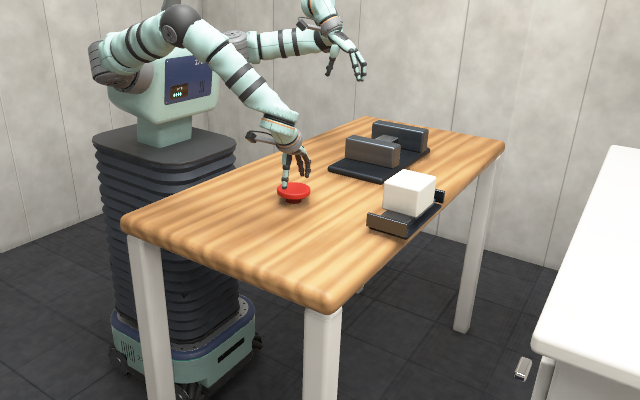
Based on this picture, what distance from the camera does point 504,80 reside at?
2562 mm

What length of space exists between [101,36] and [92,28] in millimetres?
67

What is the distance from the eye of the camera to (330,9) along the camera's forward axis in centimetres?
134.7

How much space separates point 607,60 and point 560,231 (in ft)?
2.822

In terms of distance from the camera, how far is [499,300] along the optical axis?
2449 millimetres

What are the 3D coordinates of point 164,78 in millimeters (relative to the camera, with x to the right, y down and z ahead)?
(-428, -335, 1422)

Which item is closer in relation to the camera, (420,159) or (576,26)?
(420,159)

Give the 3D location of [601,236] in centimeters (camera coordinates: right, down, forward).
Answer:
(59.5, 7.7, 109.1)

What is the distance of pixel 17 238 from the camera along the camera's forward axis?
2.754 metres

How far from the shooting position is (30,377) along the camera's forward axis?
6.205ft

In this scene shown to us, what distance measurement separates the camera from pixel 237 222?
1.207 metres

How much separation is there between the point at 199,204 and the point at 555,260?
2118mm

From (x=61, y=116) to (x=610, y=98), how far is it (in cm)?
275.7

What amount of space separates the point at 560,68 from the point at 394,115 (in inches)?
35.01

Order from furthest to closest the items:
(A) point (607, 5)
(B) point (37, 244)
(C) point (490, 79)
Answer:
(B) point (37, 244) > (C) point (490, 79) > (A) point (607, 5)

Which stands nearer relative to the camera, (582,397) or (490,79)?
(582,397)

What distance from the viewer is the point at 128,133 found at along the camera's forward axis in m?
1.686

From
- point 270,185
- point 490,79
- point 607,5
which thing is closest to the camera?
point 270,185

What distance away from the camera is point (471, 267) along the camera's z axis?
207.6 centimetres

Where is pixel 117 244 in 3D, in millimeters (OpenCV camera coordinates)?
(-673, 148, 1715)

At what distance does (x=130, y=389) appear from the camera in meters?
1.854

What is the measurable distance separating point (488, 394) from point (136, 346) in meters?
1.268
